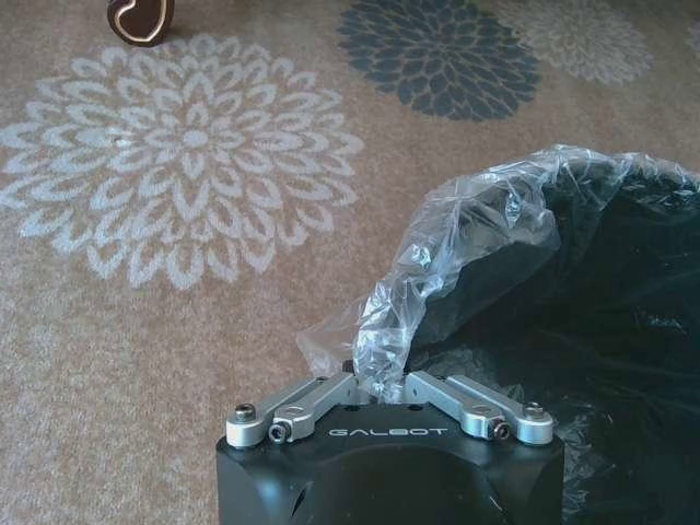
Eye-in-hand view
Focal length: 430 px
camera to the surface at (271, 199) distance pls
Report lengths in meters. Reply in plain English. From where the picture was taken, the surface at (271, 199) is about 0.544 meters away.
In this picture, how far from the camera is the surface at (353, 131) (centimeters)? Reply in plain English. Seen from the camera, the surface at (353, 131) lies at a depth of 62.8 centimeters.
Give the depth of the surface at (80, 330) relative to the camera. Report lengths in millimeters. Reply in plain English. Seen from the camera, the surface at (80, 330) lies at a depth of 426 millimeters.
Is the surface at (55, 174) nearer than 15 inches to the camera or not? No.
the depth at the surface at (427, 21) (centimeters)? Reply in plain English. Along the camera's viewing axis, the surface at (427, 21) is 80.2 centimeters out.
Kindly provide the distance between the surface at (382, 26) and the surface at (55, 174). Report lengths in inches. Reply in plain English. The direct distance between the surface at (382, 26) and the surface at (55, 174) works out to 22.8 inches.
